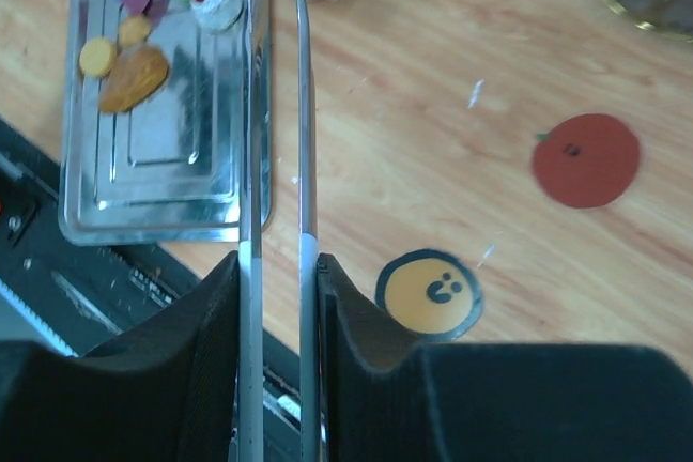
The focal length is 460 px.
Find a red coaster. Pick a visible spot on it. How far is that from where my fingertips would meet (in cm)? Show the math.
Where the fingertips would meet: at (283, 263), depth ~ 14.9 cm
Red coaster: at (586, 158), depth ~ 38.5 cm
Ahead = object depth - fingertip depth = 38.5 - 14.9 = 23.6 cm
Right of the fingertips ~ 24.6 cm
Down from the fingertips ~ -5.7 cm
Distance = sqrt(ahead**2 + right**2 + down**2) = sqrt(23.6**2 + 24.6**2 + (-5.7)**2) = 34.6 cm
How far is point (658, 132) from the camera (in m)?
0.373
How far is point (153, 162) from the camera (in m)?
0.508
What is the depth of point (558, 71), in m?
0.400
